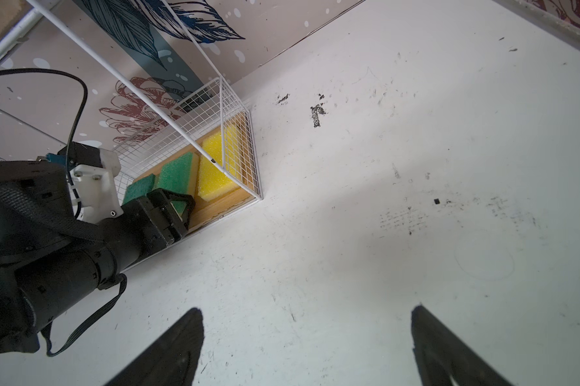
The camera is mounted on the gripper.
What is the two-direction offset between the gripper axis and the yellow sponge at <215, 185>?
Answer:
134 millimetres left, then 52 millimetres down
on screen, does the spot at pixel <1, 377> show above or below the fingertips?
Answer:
below
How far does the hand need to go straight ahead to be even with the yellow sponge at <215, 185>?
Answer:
about 239 millimetres
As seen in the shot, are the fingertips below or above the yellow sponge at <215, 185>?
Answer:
below
